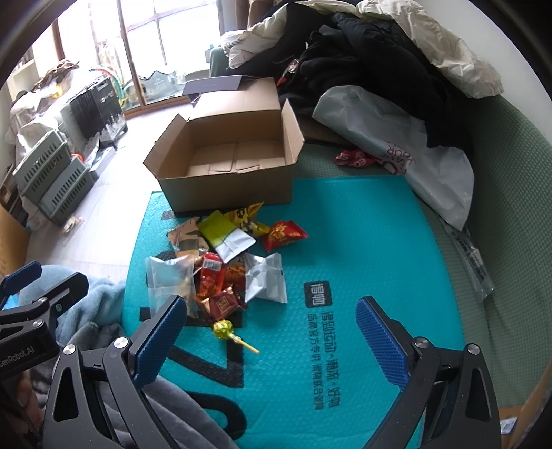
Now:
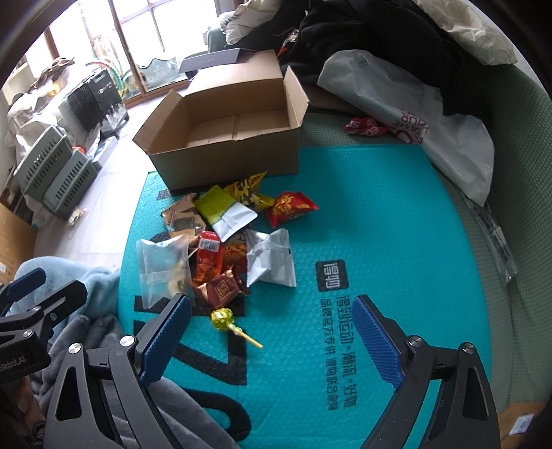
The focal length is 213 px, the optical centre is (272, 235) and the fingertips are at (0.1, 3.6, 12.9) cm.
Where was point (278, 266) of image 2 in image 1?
[272, 285]
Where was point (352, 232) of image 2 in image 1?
[336, 257]
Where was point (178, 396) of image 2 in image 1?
[181, 398]
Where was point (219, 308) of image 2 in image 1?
[220, 320]
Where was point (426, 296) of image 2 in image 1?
[402, 312]
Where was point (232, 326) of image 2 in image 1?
[232, 335]
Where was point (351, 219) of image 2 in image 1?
[337, 246]
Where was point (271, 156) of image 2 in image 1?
[268, 189]
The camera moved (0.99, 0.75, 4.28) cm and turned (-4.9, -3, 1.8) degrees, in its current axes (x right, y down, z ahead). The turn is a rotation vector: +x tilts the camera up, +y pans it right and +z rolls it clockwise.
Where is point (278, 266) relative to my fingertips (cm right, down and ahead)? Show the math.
In image 1: (272, 285)
Lens distortion: small
With the camera's turn undone = (272, 285) rotated by (4.9, 3, -1.8) degrees = (284, 266)
Parallax in x = 284 - 278 = 6 px, too small to triangulate
Estimated depth: about 23.9 cm
Right of the camera = (x - centre x) * depth / focal length = (278 - 272) * 23.9 / 213 = 0.7 cm
Down from the camera = (y - centre y) * depth / focal length = (266 - 235) * 23.9 / 213 = 3.5 cm
From the fingertips = (right, down, depth) - fingertips = (0.7, 3.5, 23.9) - (0.1, 3.6, 12.9) = (0.6, -0.1, 11.0) cm
Would closing now pinch that exact spot? no
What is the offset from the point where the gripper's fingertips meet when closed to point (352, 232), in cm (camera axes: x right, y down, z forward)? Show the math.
In image 1: (336, 257)
Lens distortion: small
With the camera's turn undone = (336, 257) rotated by (4.9, 3, -1.8) degrees = (348, 237)
Parallax in y = 237 - 232 = 5 px, too small to triangulate
Estimated depth: about 27.2 cm
Right of the camera: about 10.8 cm
Down from the camera: about -0.4 cm
From the fingertips = (right, down, depth) - fingertips = (10.8, -0.4, 27.2) - (0.1, 3.6, 12.9) = (10.7, -4.0, 14.3) cm
Would closing now pinch that exact spot? no
